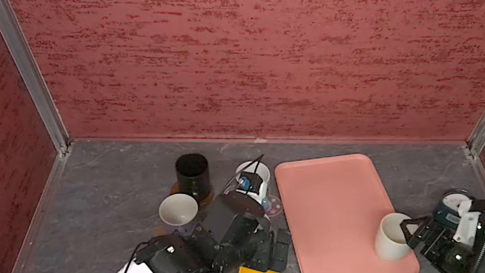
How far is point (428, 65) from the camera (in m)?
1.06
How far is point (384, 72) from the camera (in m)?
1.08
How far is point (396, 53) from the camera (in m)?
1.04
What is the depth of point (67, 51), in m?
1.05
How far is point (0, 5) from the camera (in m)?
0.94
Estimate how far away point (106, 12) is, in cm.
96.6
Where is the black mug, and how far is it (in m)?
(192, 170), 1.040 m
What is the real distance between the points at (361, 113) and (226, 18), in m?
0.45
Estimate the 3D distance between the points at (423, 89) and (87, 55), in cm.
85.1
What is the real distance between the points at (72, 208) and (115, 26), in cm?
45.7
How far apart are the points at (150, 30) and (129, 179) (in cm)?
38.1
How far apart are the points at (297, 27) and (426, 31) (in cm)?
29.5
